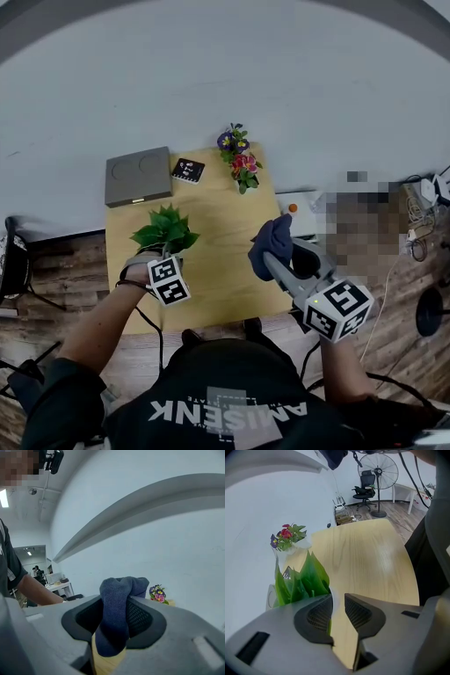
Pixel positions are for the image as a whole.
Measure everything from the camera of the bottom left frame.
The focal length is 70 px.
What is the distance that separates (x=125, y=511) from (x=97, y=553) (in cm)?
50.6

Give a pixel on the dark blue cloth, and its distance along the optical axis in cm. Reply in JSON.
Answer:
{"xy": [118, 594], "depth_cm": 9.2}

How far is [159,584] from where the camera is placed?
45.0cm

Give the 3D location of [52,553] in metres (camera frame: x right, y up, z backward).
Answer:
(-1.938, 0.275, -1.929)

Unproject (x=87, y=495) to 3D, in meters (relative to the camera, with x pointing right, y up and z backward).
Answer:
(-0.255, 0.653, -0.528)

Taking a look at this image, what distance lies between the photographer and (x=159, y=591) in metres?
0.382

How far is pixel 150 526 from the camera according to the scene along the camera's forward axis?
1.368 ft

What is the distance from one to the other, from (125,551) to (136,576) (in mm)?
225

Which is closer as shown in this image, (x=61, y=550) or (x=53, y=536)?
(x=61, y=550)

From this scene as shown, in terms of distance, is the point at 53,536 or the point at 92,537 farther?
the point at 53,536

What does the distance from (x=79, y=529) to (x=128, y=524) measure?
1.605 ft

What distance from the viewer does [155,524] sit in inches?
15.63

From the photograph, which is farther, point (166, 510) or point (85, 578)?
point (85, 578)

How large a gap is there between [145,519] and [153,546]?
201mm

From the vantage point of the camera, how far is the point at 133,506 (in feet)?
1.461

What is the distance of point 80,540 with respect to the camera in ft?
3.143

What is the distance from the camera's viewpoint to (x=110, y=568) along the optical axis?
2.323 feet

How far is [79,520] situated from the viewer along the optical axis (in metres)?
0.653
